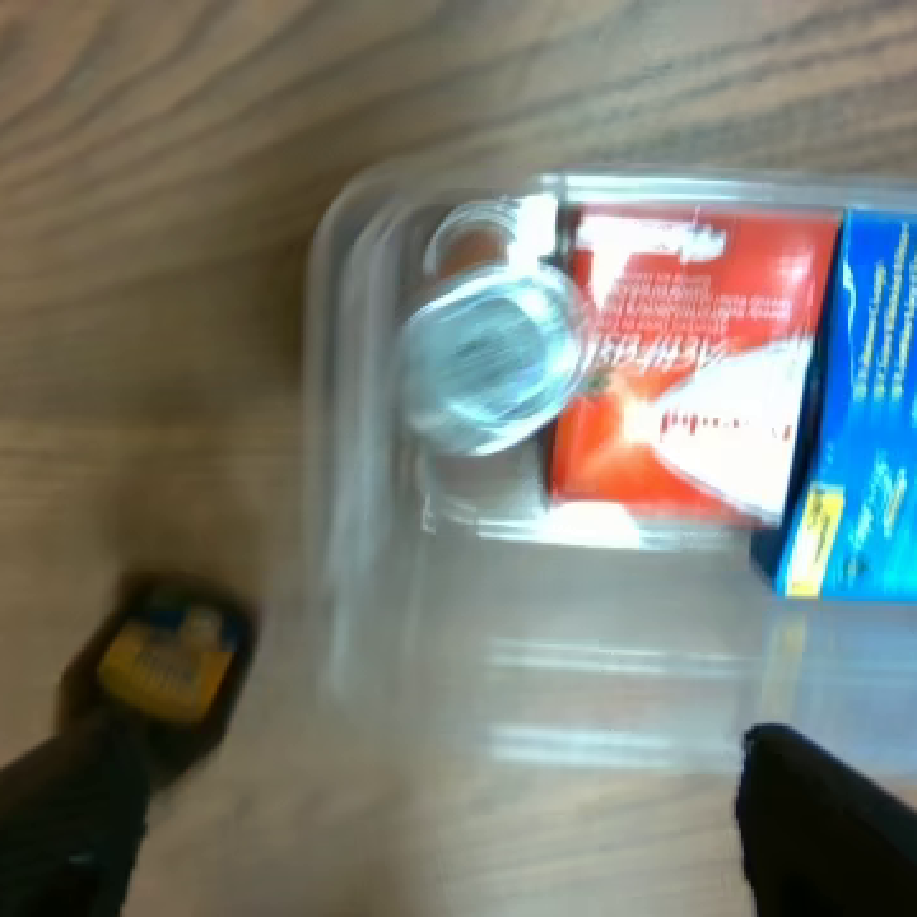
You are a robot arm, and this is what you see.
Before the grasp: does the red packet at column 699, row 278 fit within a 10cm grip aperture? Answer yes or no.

yes

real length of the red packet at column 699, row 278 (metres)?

0.086m

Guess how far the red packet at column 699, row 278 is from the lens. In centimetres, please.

22.1cm

